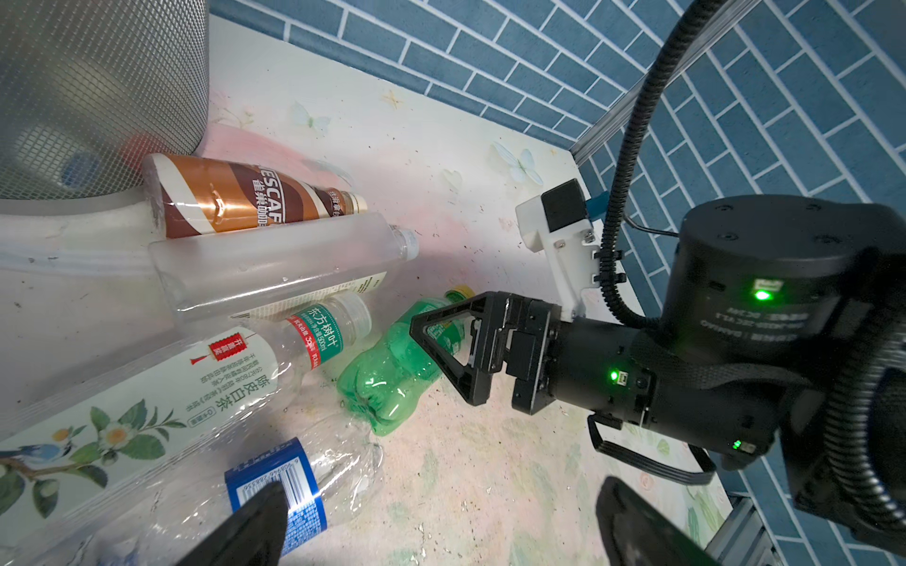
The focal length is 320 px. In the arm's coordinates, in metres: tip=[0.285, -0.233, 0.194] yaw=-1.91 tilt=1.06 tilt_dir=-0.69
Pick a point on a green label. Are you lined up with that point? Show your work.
Green label: pixel (316, 315)
Where the gripper would land if lowered vertically: (325, 494)
Offset right in the picture ~ -0.023 m
Offset up in the picture ~ 0.108 m
Picture right, in the arm's axes = (cos(yaw), sin(yaw)) = (cos(-1.91), sin(-1.91)) = (-0.333, -0.943)
Picture up, in the arm's axes = (-sin(yaw), cos(yaw)) = (0.943, -0.333)
Move = offset right * picture right + offset up * picture up = -0.023 * (-0.333, -0.943) + 0.108 * (0.943, -0.333) = (0.110, -0.014) m
New position = tip + move = (0.285, -0.233) + (0.110, -0.014) = (0.395, -0.247) m
Distance to move = sqrt(0.110**2 + (-0.014)**2) = 0.111 m
Lined up (within 0.02 m)? 0.111 >= 0.02, so no
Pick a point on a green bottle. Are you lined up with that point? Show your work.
Green bottle: pixel (382, 384)
Where the gripper would land if lowered vertically: (325, 494)
Offset right in the picture ~ 0.033 m
Offset up in the picture ~ 0.069 m
Picture right, in the arm's axes = (cos(yaw), sin(yaw)) = (cos(-1.91), sin(-1.91)) = (-0.333, -0.943)
Picture up, in the arm's axes = (-sin(yaw), cos(yaw)) = (0.943, -0.333)
Move = offset right * picture right + offset up * picture up = 0.033 * (-0.333, -0.943) + 0.069 * (0.943, -0.333) = (0.054, -0.054) m
New position = tip + move = (0.285, -0.233) + (0.054, -0.054) = (0.339, -0.287) m
Distance to move = sqrt(0.054**2 + (-0.054)**2) = 0.076 m
Lined up (within 0.02 m)? 0.076 >= 0.02, so no
